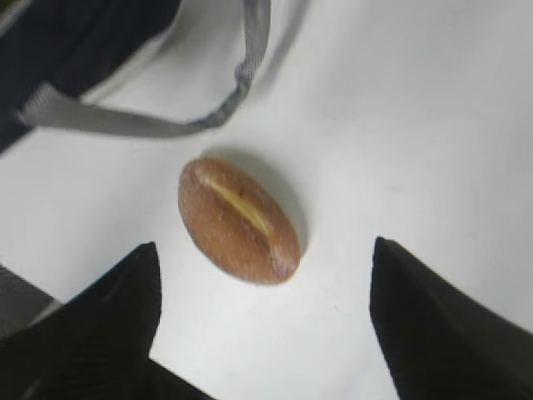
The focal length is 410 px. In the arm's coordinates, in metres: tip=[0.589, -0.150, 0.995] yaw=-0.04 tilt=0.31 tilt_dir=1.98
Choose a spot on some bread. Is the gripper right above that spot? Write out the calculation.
Bread: pixel (237, 225)
Spot straight below the gripper: (295, 178)
Offset right in the image ~ -0.035 m
Offset up in the image ~ -0.024 m
Image right, in the arm's axes = (cos(yaw), sin(yaw)) = (cos(-0.04), sin(-0.04)) = (0.999, -0.040)
Image up, in the arm's axes = (-sin(yaw), cos(yaw)) = (0.040, 0.999)
Move = offset right * image right + offset up * image up = -0.035 * (0.999, -0.040) + (-0.024) * (0.040, 0.999) = (-0.036, -0.023) m
New position = tip + move = (0.589, -0.150) + (-0.036, -0.023) = (0.553, -0.173) m
Distance to move = sqrt((-0.036)**2 + (-0.023)**2) = 0.043 m
Lined up (within 0.02 m)? 0.043 >= 0.02, so no
